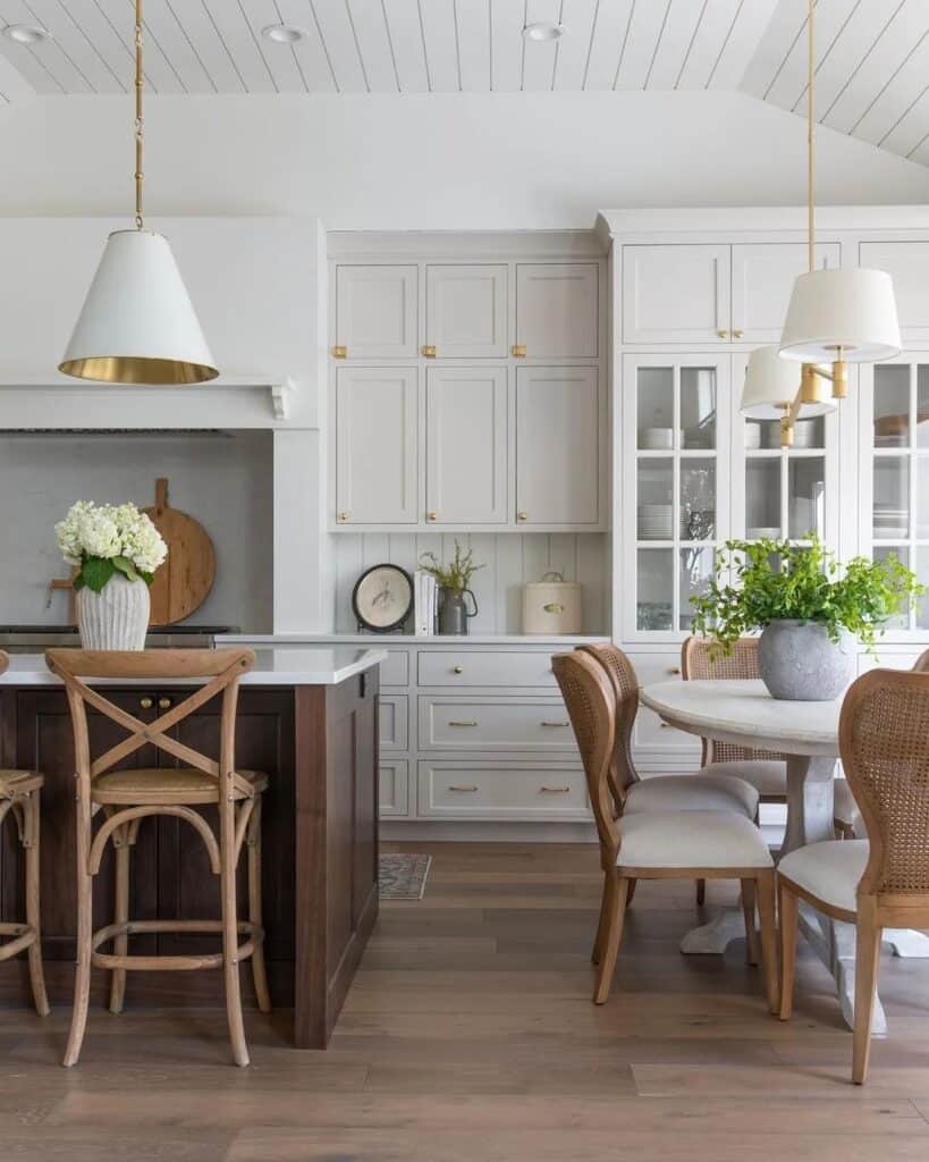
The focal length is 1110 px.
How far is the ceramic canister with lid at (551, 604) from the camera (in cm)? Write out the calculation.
Endpoints: (552, 572), (552, 636)
Real size: about 28.4 cm
Size in the image = 636 - 572 = 64 px
Distance from the camera = focal length * real size / size in the image = 1110 * 28.4 / 64 = 492.6 cm
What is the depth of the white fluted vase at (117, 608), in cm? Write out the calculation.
Endpoints: (115, 575), (115, 651)
Real size: about 18.4 cm
Size in the image = 651 - 575 = 76 px
Distance from the camera = focal length * real size / size in the image = 1110 * 18.4 / 76 = 268.7 cm
